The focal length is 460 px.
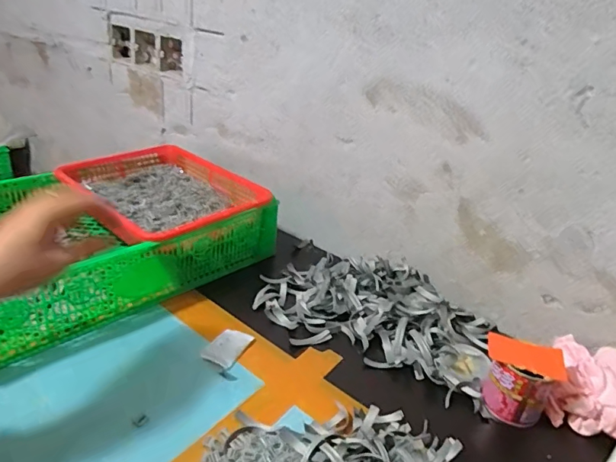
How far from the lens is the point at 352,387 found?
53.7cm

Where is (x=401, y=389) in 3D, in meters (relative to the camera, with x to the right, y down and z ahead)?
(0.110, 0.188, 0.545)

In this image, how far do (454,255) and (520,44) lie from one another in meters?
0.291

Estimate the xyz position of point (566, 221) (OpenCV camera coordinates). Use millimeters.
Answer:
(321, -12, 574)

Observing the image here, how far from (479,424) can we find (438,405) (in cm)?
4.8

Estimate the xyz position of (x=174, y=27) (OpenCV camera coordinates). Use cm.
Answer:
(-26.3, -40.1, 90.8)

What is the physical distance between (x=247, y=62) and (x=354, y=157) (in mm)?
270

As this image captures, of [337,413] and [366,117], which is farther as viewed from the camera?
[366,117]

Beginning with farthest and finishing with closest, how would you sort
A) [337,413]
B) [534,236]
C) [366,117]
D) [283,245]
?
[283,245]
[366,117]
[534,236]
[337,413]

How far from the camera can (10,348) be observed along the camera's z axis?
1.688 ft

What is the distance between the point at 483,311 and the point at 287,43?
1.697 feet

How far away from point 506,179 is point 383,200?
18.7 centimetres

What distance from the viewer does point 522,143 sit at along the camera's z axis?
577 millimetres

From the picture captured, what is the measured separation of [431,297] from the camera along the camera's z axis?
2.147 feet

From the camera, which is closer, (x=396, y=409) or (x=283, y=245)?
(x=396, y=409)

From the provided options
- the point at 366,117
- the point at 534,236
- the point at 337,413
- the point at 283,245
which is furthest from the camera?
the point at 283,245

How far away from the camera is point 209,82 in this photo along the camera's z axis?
2.919 ft

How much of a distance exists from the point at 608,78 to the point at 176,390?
0.580 meters

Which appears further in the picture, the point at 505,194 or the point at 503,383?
the point at 505,194

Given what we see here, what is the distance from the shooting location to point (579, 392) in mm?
523

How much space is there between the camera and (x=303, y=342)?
597mm

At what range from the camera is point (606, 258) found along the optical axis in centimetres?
56.0

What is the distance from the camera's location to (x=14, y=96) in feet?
4.367
